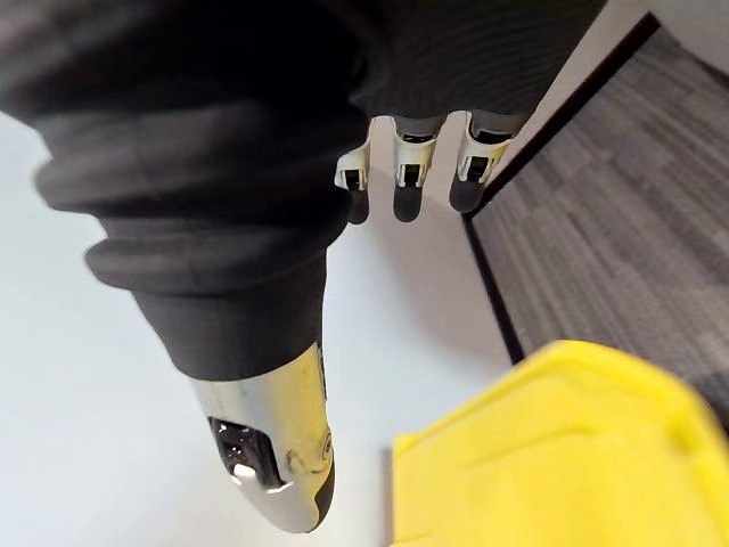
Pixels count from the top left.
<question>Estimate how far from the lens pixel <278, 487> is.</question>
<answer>~7.1 cm.</answer>
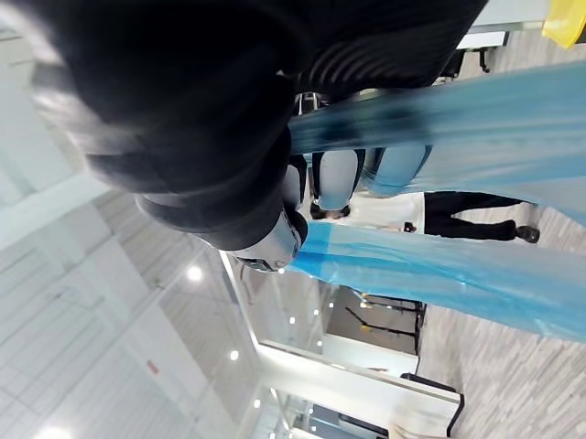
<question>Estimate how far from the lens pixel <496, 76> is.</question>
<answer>~8.9 cm.</answer>
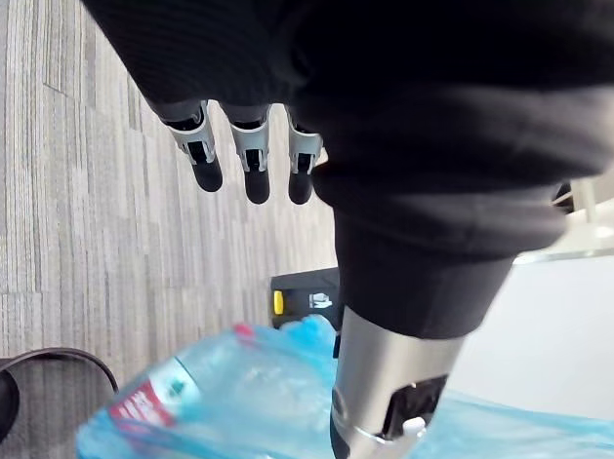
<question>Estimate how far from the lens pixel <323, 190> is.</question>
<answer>~7.2 cm.</answer>
